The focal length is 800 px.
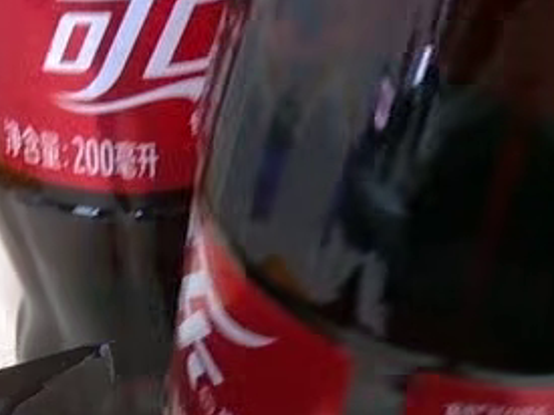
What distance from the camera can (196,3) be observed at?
0.100 m

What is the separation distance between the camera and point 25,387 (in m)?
0.080

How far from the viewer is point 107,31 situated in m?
0.100

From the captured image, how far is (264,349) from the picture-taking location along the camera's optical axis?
0.062m

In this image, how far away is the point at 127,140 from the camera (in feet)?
0.354

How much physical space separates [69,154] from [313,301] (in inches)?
2.41

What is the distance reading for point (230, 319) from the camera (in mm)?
64

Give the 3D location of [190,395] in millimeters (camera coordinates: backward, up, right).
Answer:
(-71, -17, -8)

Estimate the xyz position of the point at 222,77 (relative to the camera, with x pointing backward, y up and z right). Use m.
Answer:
(-0.070, 0.011, -0.005)

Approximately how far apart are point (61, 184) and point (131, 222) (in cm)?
1.1

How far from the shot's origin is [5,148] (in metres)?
0.112

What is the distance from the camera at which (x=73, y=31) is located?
100 mm

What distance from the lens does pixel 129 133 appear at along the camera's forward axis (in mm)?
108

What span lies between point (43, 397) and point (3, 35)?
1.88 inches

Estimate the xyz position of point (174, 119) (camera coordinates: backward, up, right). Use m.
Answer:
(-0.108, 0.011, -0.014)
